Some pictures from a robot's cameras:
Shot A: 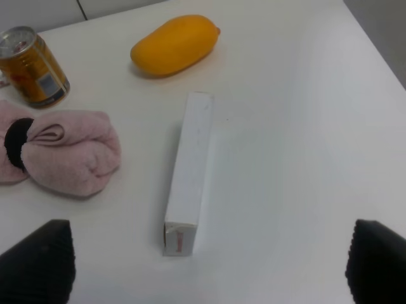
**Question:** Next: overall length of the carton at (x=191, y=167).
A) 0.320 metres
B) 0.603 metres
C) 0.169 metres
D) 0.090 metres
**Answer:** C) 0.169 metres

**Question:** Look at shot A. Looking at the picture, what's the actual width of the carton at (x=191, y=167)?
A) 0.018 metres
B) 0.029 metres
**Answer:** B) 0.029 metres

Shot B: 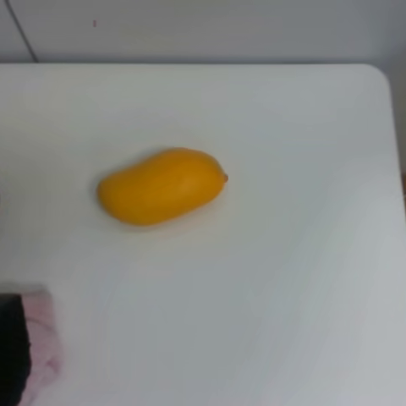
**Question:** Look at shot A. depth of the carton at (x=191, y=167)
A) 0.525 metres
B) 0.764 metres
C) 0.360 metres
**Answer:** C) 0.360 metres

